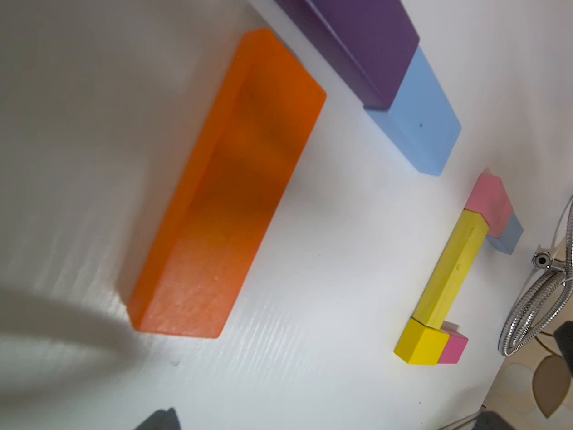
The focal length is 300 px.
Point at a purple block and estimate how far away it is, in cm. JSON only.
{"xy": [352, 20], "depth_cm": 9.8}
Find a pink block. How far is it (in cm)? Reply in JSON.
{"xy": [488, 201], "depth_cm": 22.8}
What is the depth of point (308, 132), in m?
0.10
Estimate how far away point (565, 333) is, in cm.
22.9
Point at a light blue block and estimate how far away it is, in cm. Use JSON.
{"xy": [506, 241], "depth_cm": 28.8}
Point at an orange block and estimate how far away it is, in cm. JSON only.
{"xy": [271, 99], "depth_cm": 9.2}
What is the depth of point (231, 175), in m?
0.09
